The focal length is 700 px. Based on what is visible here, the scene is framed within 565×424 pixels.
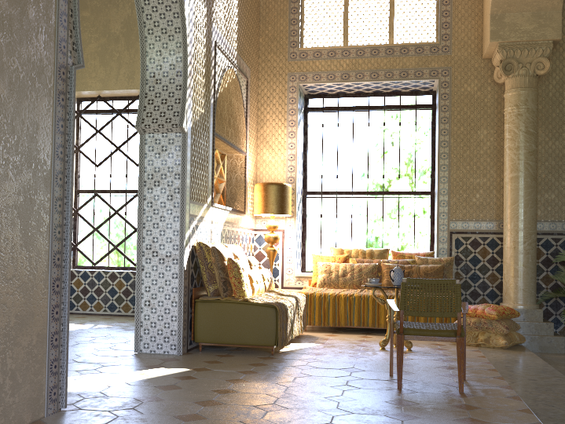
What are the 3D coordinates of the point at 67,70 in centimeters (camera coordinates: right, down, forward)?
(-194, -128, 622)

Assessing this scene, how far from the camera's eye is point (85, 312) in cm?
1506

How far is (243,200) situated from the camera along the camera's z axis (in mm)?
13477

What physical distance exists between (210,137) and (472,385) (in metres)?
5.51

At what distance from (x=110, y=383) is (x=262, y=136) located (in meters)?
8.17

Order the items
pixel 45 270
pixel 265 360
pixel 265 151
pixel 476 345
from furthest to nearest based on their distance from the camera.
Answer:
pixel 265 151, pixel 476 345, pixel 265 360, pixel 45 270

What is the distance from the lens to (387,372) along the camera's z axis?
8.63 meters

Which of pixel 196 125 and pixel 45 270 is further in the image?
pixel 196 125

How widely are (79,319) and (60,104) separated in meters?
8.88

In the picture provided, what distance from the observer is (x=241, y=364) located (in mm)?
8910

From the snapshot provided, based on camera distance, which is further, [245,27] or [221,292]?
[245,27]

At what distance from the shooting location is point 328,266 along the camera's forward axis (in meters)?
13.5

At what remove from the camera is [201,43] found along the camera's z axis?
34.4 ft

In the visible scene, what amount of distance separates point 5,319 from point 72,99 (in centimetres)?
213

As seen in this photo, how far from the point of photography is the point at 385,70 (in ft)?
47.0

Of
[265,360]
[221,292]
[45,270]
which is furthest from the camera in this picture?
[221,292]

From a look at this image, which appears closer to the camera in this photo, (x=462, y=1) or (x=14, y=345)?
(x=14, y=345)

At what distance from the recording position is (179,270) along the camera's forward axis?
956 cm

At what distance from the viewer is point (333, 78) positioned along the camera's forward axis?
14473mm

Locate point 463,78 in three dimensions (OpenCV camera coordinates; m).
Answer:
(3.56, -2.63, 14.05)

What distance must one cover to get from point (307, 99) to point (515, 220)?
206 inches

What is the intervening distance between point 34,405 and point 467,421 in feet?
12.3

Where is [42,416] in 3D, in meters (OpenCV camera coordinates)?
(-2.04, 1.74, 5.76)
